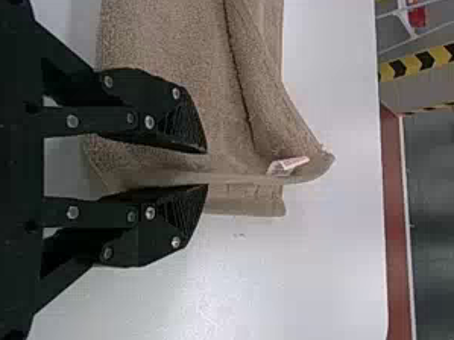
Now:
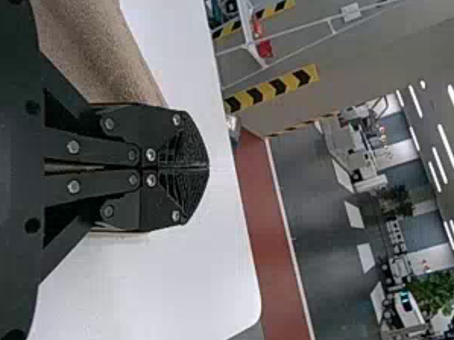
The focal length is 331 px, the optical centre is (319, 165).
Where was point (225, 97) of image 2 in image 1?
hidden
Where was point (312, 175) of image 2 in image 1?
[442, 161]
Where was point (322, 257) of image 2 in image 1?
[438, 250]
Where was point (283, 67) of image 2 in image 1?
[435, 38]
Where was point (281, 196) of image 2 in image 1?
[406, 179]
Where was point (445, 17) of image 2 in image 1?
out of view
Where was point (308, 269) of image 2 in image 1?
[421, 260]
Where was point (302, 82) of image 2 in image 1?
out of view
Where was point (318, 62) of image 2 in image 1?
out of view
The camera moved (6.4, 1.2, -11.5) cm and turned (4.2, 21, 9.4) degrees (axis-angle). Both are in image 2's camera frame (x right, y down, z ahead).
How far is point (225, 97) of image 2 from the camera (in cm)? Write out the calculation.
In image 1: hidden, so can't triangulate
Depth ≈ 249.4 cm
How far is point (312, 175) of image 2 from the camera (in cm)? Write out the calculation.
In image 1: (442, 161)
Lens distortion: small
Corrected for the turn = (442, 161) rotated by (-4.2, -21, -9.4) degrees = (316, 176)
Shift in x = 316 − 312 = 4 px, too small to triangulate
Depth ≈ 496.0 cm
